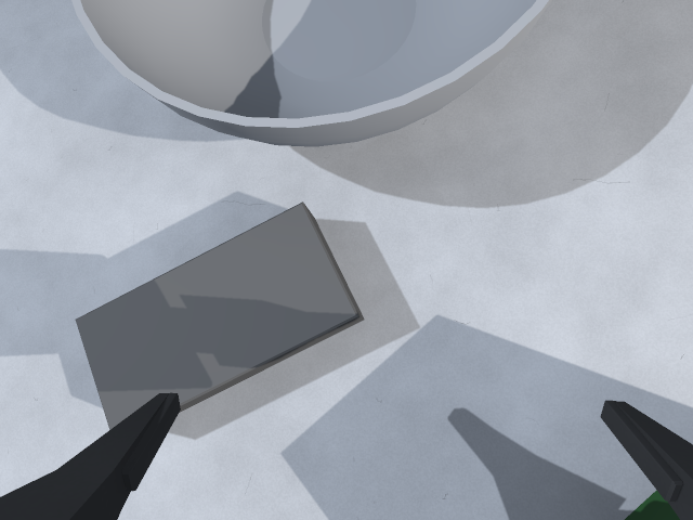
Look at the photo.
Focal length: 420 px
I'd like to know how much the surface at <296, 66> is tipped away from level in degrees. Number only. 0
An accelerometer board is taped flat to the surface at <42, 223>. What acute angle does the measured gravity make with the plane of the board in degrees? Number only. 90
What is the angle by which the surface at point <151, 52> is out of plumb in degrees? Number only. 32
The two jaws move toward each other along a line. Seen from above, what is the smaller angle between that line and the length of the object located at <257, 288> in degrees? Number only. 27
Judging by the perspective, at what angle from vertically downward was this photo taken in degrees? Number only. 14
